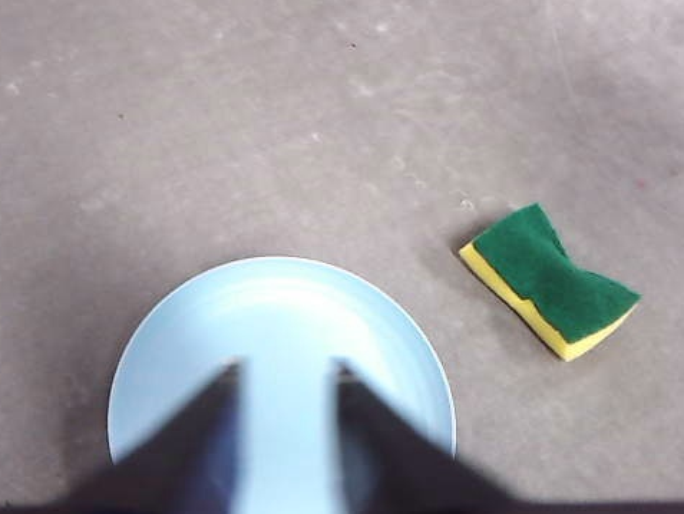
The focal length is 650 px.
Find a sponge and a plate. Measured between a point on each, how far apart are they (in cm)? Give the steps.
Sponge: at (551, 279), depth ≈ 45.0 cm
Plate: at (277, 312), depth ≈ 43.7 cm
Difference across the image ≈ 19.0 cm
Depth difference = 45.0 − 43.7 = 1.3 cm
Distance = √(difference across the image² + depth difference²) = √(19.0² + 1.3²) = 19.0 cm
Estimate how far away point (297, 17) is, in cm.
62.9
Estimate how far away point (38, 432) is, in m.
0.382
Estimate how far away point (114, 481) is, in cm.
8.4
